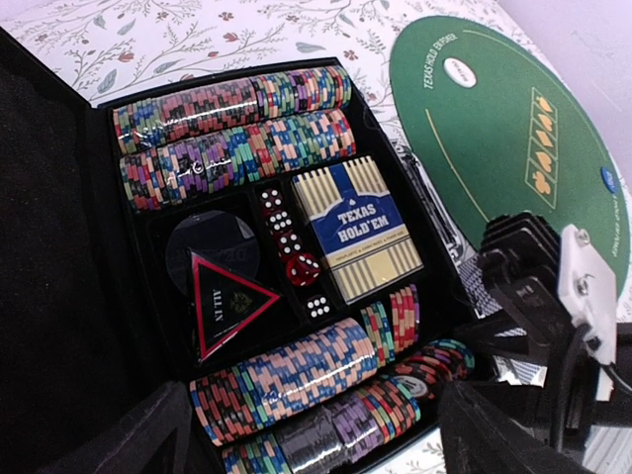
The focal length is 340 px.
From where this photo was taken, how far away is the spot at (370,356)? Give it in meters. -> 0.180 meters
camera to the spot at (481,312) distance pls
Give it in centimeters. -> 22.9 centimeters
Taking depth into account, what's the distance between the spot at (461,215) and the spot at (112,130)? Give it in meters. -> 0.288 meters
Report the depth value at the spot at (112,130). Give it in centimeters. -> 18.6 centimeters
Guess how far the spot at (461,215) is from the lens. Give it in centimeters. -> 28.6 centimeters
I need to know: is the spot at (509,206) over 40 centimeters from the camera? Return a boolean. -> False
